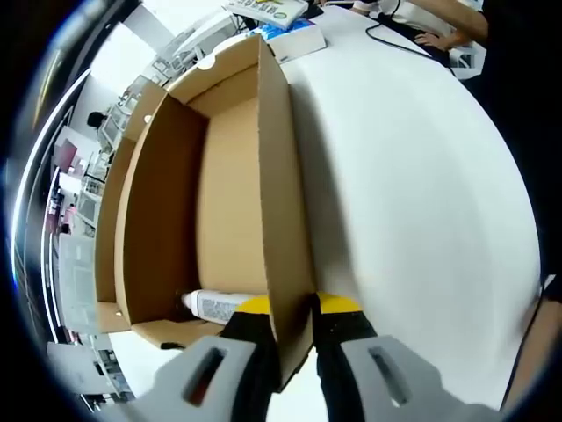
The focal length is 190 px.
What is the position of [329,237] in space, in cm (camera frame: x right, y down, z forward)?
(3.1, 2.0, 15.3)

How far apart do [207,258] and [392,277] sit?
0.188 m

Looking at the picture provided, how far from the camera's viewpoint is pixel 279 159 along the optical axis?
118 mm

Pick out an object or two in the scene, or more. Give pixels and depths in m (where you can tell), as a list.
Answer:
- white table (414, 193): 0.135 m
- blue-and-white pack (294, 34)
- white tube (211, 306): 0.142 m

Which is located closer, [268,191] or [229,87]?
[268,191]

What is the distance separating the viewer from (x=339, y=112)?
17.7cm

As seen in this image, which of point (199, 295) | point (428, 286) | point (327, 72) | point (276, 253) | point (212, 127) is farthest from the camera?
point (212, 127)

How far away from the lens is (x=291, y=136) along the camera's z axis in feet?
0.530

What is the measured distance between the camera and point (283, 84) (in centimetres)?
18.2

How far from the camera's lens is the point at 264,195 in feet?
0.279

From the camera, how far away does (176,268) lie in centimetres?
17.9

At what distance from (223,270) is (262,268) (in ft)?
0.160

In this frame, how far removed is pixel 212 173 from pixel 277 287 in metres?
0.187

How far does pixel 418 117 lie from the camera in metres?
0.145

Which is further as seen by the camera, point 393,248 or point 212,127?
point 212,127

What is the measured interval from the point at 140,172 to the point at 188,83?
13.8 centimetres

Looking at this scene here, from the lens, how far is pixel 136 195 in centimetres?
14.3

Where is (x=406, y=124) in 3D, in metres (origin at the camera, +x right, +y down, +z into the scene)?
(0.117, -0.092, 0.149)
